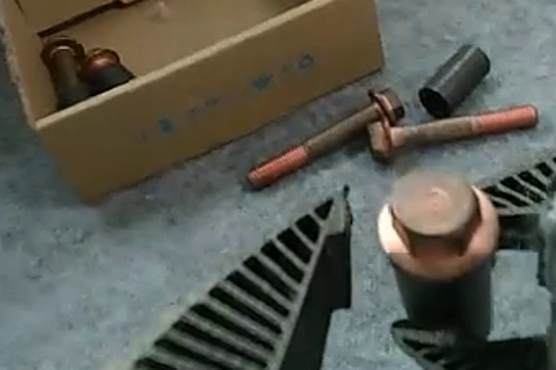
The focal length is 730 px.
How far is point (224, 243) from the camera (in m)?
0.30
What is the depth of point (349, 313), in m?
0.27
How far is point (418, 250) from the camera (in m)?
0.12
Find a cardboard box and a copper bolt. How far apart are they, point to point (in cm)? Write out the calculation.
Cardboard box: at (235, 15), depth ≈ 40.6 cm
Copper bolt: at (387, 137), depth ≈ 31.3 cm
Difference across the image ≈ 10.4 cm
Depth difference = 40.6 − 31.3 = 9.3 cm
Total distance = √(difference across the image² + depth difference²) = √(10.4² + 9.3²) = 14.0 cm
